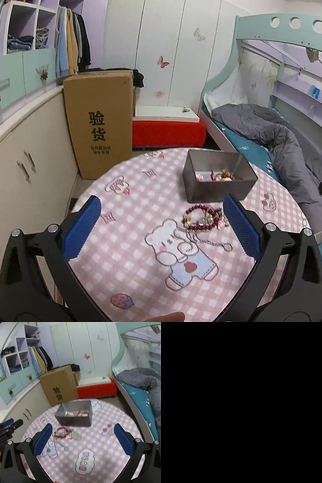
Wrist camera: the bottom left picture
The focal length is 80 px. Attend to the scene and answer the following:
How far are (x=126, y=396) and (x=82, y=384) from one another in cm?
83.0

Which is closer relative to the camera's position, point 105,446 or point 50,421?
point 105,446

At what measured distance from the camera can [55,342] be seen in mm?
1165

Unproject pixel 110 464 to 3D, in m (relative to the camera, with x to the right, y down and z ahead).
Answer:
(0.091, 0.187, 0.161)

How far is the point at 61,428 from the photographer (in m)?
0.32

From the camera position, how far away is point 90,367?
149.5 cm

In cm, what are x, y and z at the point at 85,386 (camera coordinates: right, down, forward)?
(10.1, -30.7, 142.1)

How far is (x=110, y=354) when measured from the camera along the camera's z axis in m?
1.26

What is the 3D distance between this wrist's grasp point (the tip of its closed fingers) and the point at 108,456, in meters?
0.17

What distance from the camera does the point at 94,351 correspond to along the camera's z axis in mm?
1281

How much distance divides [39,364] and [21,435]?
1.07 meters

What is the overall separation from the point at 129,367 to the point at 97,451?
1.82 meters

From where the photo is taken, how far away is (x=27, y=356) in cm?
84.3

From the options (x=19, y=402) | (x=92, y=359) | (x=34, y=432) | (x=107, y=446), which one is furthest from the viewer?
(x=92, y=359)

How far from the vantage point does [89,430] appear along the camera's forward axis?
28.6 cm

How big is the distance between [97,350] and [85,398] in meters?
1.04

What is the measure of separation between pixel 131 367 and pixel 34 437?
191.5cm

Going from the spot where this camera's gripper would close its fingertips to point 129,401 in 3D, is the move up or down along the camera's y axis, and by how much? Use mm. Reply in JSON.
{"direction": "up", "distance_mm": 51}

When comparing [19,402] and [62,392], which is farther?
[62,392]

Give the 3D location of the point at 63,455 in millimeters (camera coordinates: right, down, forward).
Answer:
(-62, 186, 220)

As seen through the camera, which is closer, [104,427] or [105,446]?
[105,446]

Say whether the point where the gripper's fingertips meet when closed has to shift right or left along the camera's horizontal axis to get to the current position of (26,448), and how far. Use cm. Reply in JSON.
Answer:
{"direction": "left", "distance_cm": 5.6}

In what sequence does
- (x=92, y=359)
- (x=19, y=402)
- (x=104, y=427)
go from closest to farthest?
(x=104, y=427), (x=19, y=402), (x=92, y=359)

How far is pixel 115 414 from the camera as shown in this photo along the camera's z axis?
12.46 inches

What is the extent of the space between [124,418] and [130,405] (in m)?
0.75

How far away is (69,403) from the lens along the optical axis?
1.194 feet

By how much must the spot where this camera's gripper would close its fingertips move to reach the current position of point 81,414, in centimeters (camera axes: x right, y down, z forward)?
(0.2, 2.0, 22.9)
